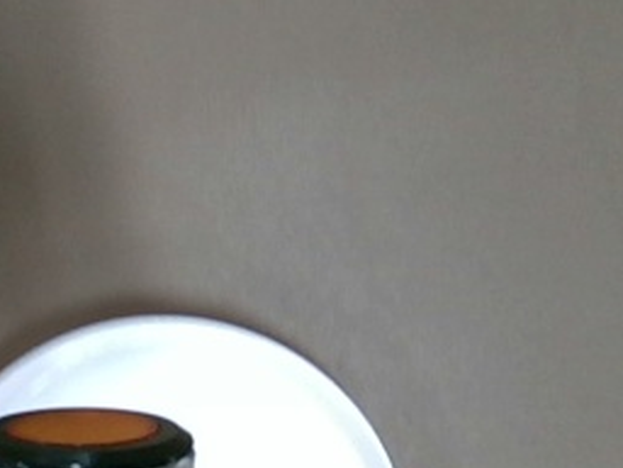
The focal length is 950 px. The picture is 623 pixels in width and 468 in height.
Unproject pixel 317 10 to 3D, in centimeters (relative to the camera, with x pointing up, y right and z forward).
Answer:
(8.1, 0.1, 35.5)

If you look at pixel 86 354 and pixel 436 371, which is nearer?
pixel 86 354

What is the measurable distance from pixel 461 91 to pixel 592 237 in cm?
7.4

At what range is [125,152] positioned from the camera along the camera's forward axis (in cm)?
34.6

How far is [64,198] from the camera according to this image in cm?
34.3

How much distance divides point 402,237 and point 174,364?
0.098 m

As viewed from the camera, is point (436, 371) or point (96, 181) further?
point (436, 371)

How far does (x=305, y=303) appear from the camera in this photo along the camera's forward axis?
0.360 meters

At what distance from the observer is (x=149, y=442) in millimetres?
137

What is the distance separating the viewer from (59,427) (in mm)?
143

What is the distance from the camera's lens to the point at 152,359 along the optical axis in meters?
0.345

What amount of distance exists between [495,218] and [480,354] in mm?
52

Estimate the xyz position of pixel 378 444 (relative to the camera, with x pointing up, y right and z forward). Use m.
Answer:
(-0.078, 0.024, 0.354)

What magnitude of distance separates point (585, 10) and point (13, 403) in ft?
0.835

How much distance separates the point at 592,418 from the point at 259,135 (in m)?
0.168

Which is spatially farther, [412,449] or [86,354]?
[412,449]

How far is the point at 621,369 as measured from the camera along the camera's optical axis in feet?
1.253

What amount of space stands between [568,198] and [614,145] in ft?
0.084

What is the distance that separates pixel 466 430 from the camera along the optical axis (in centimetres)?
37.3

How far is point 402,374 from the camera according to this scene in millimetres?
368

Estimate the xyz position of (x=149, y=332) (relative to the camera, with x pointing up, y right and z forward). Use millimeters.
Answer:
(-36, -59, 339)
